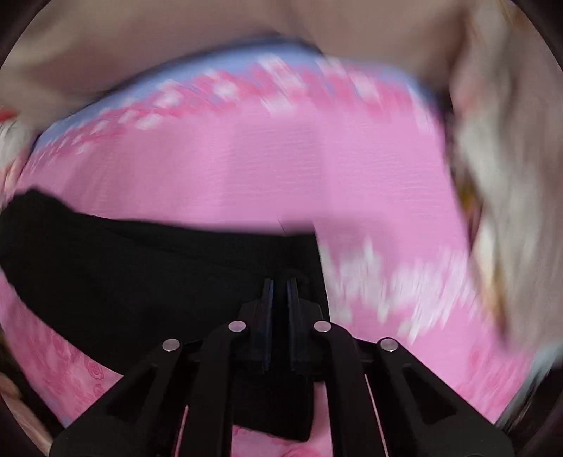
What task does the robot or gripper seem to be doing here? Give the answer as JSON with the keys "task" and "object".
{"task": "handling or folding a piece of cloth", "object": "black cloth"}
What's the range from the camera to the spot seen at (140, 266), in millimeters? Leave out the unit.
146
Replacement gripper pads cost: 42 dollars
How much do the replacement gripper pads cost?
42 dollars
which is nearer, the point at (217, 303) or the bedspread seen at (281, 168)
point at (217, 303)
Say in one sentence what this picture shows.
A dark gripper is reaching toward a black piece of cloth lying on a pink and white patterned fabric.
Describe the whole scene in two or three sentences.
A black cloth, perhaps a garment, lies on a pink fabric with a white pattern and a bluish edge. The dark fingers of a gripper come in from the bottom of the view and meet near the cloth. The surroundings are blurry, with beige, pale and brownish areas around the pink fabric.
